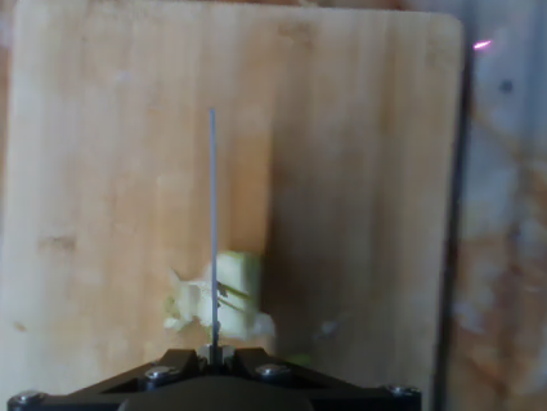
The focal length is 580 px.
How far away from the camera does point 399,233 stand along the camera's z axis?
319 millimetres

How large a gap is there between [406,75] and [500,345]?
0.16 m

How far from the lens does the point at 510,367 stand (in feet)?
1.14

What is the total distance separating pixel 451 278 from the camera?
0.34 m

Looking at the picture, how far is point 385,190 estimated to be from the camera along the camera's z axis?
317 mm

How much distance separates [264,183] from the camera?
0.31 metres

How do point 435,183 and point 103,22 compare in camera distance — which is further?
point 435,183

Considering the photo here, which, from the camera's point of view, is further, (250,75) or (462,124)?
(462,124)

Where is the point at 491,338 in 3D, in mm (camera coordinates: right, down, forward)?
(124, 76, 346)

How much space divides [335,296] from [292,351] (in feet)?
0.12

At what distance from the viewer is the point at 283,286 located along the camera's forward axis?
315 mm

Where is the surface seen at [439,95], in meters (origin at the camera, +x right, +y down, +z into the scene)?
(0.087, -0.058, 0.316)

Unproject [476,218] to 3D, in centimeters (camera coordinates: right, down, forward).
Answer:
(11.4, 0.7, 34.1)

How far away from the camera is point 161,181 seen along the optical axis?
0.998 feet

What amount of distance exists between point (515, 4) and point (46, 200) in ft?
0.91

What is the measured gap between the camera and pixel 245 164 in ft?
1.01

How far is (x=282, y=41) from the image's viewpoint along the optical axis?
30.6 centimetres

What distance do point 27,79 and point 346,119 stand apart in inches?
6.64

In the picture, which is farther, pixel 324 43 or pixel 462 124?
pixel 462 124

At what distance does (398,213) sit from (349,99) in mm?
66

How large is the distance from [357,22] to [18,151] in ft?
0.62
